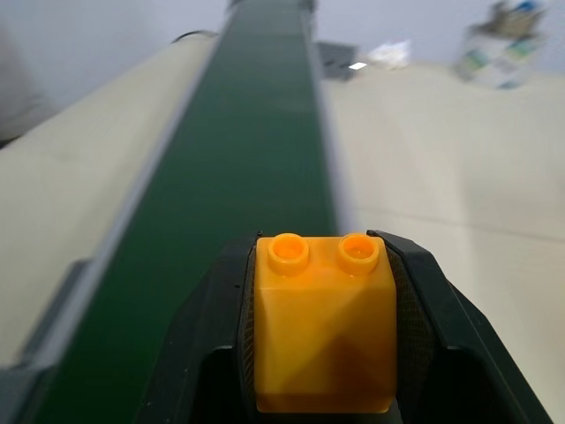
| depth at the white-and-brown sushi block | no white-and-brown sushi block in view |
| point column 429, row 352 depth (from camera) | 0.056 m |
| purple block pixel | not in the image |
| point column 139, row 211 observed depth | 0.124 m |
